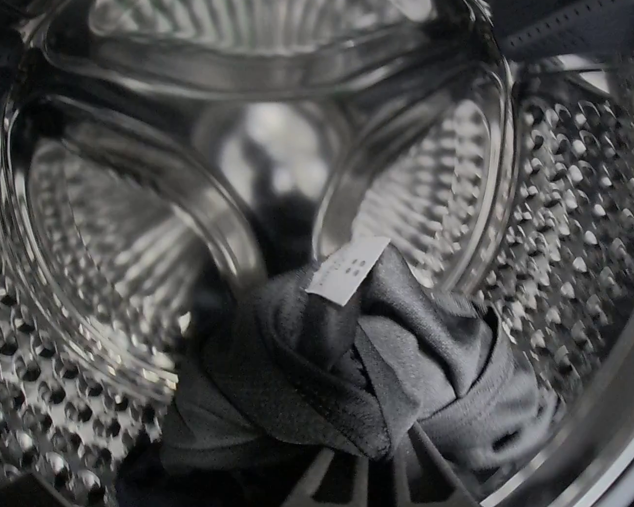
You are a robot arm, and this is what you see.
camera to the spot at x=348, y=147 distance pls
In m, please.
0.176 meters.

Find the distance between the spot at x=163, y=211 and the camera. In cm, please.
17.3 centimeters.

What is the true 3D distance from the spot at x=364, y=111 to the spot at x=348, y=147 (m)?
0.030 meters.

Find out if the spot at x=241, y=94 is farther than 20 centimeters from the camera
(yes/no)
No.

